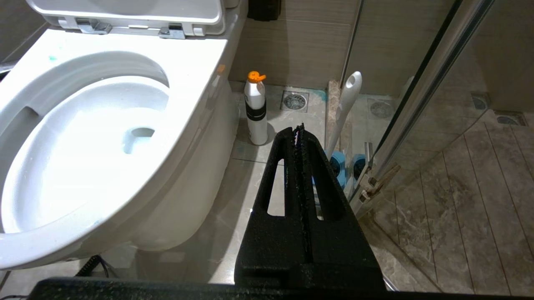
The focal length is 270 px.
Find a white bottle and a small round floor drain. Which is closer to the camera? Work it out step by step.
White bottle: at (255, 88), depth ~ 68.7 cm
Small round floor drain: at (293, 101), depth ~ 97.1 cm
Compare the depths: 68.7 < 97.1
Closer: white bottle
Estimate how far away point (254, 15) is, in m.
0.781
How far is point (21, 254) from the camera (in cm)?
31.0
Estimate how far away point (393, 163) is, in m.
0.385
